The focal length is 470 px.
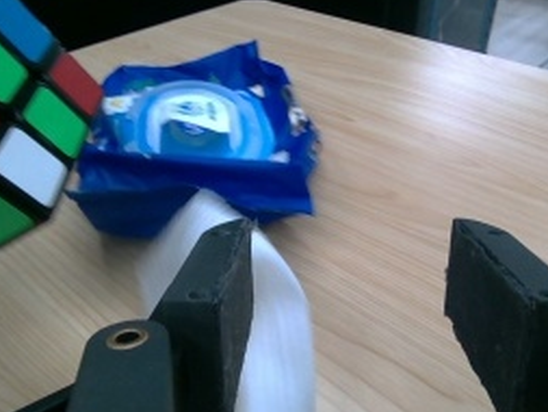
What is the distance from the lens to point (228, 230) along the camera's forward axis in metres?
0.10

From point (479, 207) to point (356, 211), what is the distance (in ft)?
0.23

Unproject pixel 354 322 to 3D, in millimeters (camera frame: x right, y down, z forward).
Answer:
(36, 51, 205)

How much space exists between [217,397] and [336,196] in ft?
0.70

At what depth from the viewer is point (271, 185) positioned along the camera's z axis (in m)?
0.23

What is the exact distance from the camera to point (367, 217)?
261 millimetres

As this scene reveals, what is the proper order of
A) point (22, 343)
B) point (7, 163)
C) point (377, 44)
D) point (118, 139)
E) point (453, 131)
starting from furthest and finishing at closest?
point (377, 44) > point (453, 131) > point (118, 139) > point (22, 343) > point (7, 163)

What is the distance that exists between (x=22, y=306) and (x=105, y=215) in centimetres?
5.6

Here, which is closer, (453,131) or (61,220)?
(61,220)

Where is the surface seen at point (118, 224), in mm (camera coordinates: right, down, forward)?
(-76, 9, 238)

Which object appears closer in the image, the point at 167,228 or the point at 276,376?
the point at 276,376

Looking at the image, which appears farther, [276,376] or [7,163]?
[276,376]

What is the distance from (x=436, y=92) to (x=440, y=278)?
0.21 metres

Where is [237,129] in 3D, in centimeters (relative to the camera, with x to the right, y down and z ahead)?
(-2.2, -4.7, 29.4)

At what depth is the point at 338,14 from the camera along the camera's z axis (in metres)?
1.35

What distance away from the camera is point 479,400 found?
171 mm

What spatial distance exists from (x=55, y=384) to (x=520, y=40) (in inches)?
101.67

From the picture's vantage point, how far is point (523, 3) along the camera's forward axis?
270.1cm

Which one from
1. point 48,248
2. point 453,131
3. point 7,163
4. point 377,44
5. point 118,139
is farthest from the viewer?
point 377,44

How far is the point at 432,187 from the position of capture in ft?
0.92

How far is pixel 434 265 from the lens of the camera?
0.748 feet

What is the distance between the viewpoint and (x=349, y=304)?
0.699 feet

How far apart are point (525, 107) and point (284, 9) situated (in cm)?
33.0
